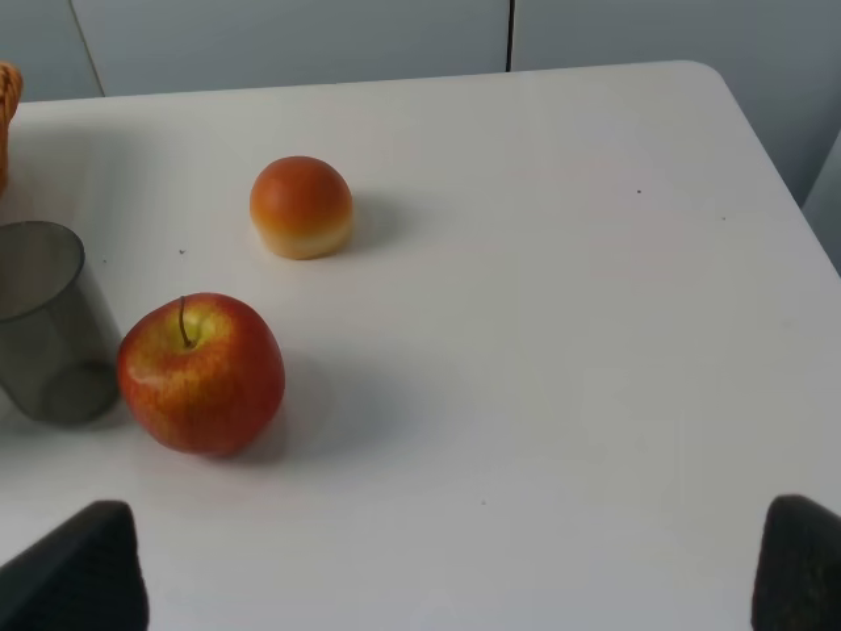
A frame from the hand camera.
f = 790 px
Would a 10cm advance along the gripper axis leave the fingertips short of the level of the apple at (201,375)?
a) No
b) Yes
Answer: b)
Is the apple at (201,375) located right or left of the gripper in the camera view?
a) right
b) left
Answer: b)
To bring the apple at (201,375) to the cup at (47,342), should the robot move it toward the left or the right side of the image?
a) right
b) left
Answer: b)
